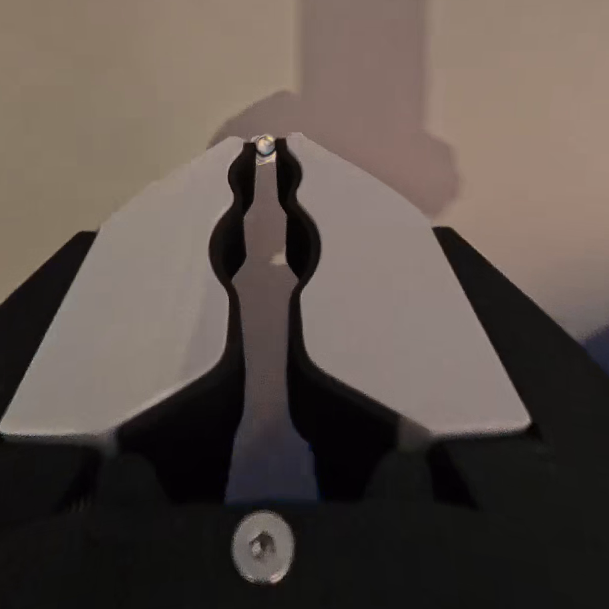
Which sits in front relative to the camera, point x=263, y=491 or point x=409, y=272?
point x=409, y=272
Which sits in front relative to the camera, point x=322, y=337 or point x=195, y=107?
point x=322, y=337
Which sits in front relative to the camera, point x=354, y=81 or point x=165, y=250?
point x=165, y=250
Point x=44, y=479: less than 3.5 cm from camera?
no
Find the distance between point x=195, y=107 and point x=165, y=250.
13.7 cm
